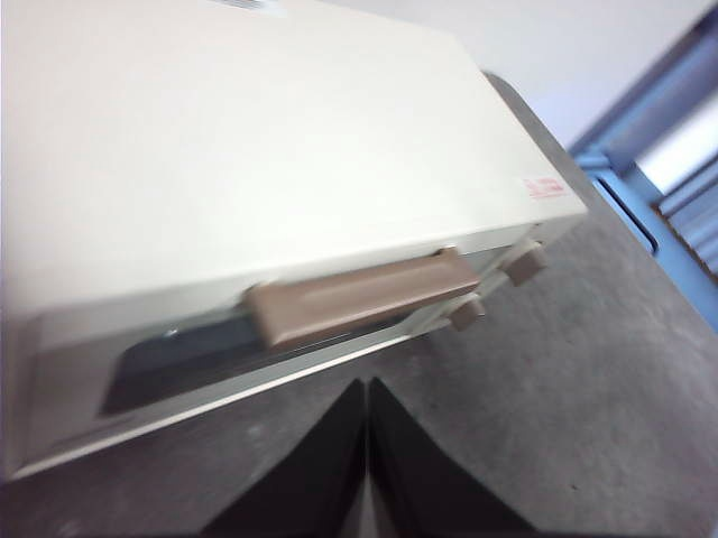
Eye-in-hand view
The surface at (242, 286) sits 20 centimetres from the camera.
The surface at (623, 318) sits 72 centimetres from the camera.
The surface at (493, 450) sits 48 centimetres from the camera.
